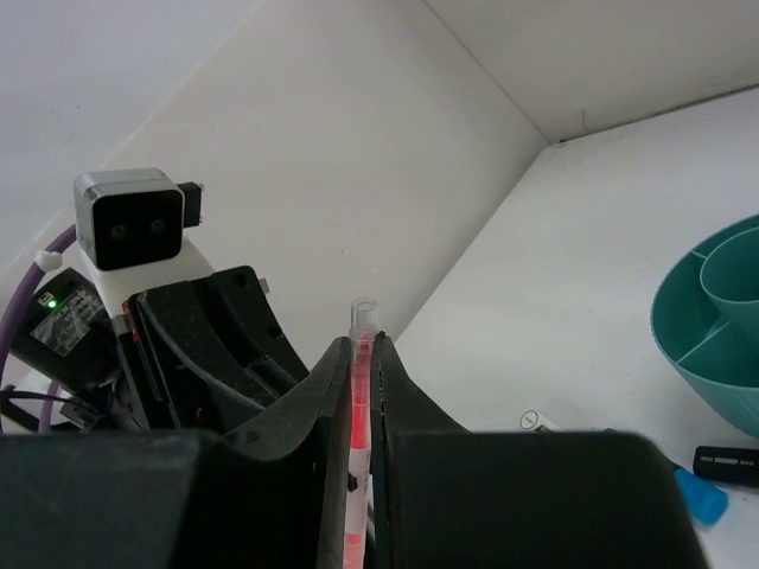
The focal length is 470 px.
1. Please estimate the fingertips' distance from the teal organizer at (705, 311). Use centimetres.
The gap is 31.6 centimeters.
